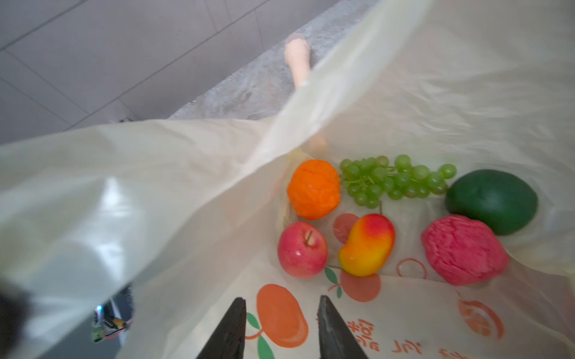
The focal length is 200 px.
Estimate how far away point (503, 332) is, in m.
0.208
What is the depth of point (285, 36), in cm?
51.1
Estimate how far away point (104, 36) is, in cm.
33.7
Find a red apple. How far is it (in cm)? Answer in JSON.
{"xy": [302, 248], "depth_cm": 22.5}
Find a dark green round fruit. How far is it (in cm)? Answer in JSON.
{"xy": [490, 196], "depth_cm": 21.3}
